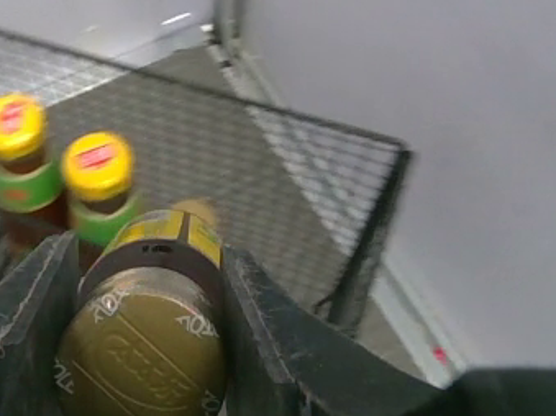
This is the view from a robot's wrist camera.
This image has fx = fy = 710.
**Question:** Camera-wise, pixel [117, 122] or pixel [127, 349], which is closer?
[A] pixel [117, 122] [B] pixel [127, 349]
**Answer:** [B]

**Question:** Estimate the real-world distance between pixel [127, 349] and pixel [117, 122].
[A] 12.1 centimeters [B] 32.5 centimeters [C] 53.1 centimeters [D] 19.8 centimeters
**Answer:** [C]

**Question:** which is nearer, pixel [30, 69] or pixel [505, 5]
[A] pixel [505, 5] [B] pixel [30, 69]
**Answer:** [A]

**Question:** How far from the camera would you say pixel [50, 17] is?
[A] 84.8 centimeters [B] 57.4 centimeters
**Answer:** [B]

**Question:** Please report the distance between the lens and pixel [89, 351].
[A] 5.4 centimeters [B] 11.2 centimeters [C] 1.2 centimeters [D] 2.6 centimeters
**Answer:** [B]

**Question:** Quick one: depth of pixel [233, 241]?
[A] 27.3 centimeters [B] 123.0 centimeters [C] 58.0 centimeters
**Answer:** [C]

**Question:** Say how far pixel [505, 5] is from pixel [89, 351].
[A] 64.2 centimeters [B] 33.9 centimeters
**Answer:** [B]

**Question:** Please determine how far apart pixel [233, 241] and pixel [50, 17] are.
[A] 24.5 centimeters [B] 13.6 centimeters
**Answer:** [A]

